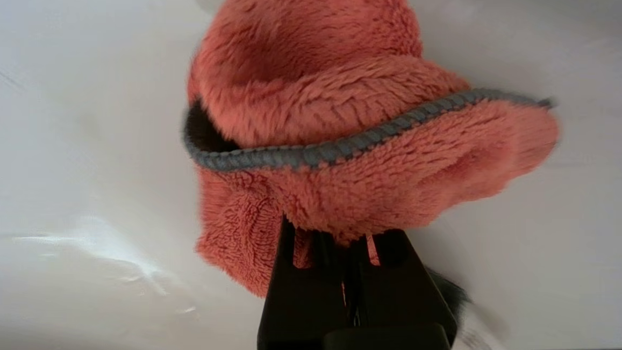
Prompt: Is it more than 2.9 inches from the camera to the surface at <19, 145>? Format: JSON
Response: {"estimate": true}

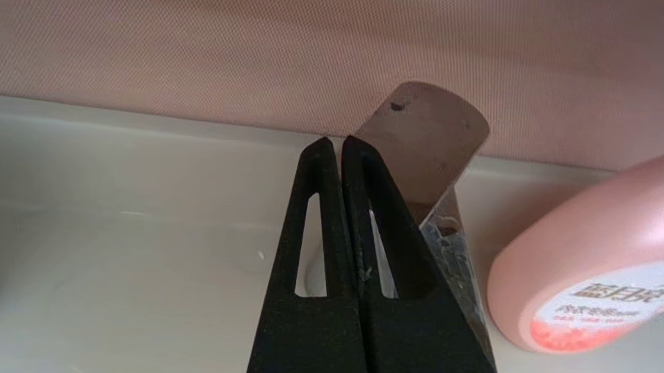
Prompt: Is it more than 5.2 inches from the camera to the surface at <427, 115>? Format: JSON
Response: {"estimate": true}

